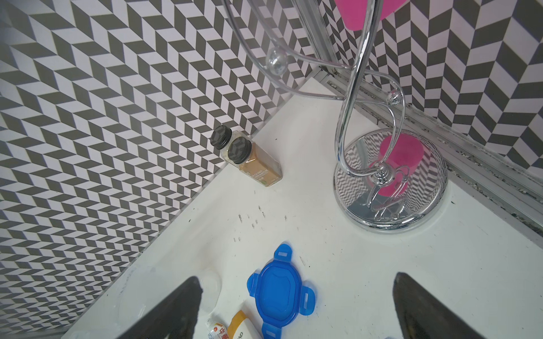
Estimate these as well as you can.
Operator: Am I right that the point at (319, 192) is closer to the camera than the point at (395, 228), or not? True or false?
Robot: false
Operator: how far away is the point at (139, 21) from the camera in this shot
Robot: 31.0 cm
Operator: Okay, the point at (506, 113) versus the point at (99, 266): which one's closer to the camera?
Robot: the point at (506, 113)
